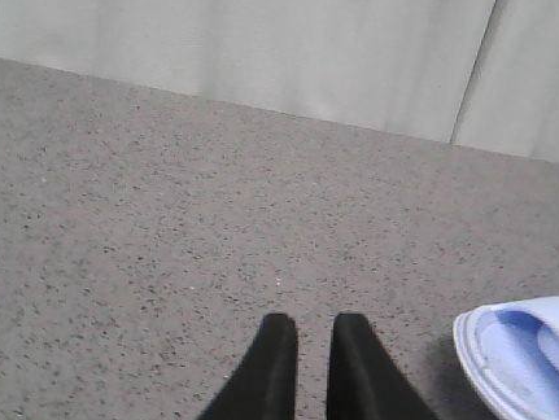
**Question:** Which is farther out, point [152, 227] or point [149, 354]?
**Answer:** point [152, 227]

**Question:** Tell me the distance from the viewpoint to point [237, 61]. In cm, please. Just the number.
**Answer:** 60.9

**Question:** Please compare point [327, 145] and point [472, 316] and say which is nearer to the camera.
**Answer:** point [472, 316]

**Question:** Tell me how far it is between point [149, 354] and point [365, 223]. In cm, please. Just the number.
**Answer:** 20.4

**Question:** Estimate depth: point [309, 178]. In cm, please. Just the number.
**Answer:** 50.9

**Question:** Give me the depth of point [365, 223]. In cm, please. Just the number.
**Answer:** 46.5

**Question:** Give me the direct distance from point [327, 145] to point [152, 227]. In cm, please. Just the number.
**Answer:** 21.7

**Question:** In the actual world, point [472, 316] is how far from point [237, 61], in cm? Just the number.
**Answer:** 36.9

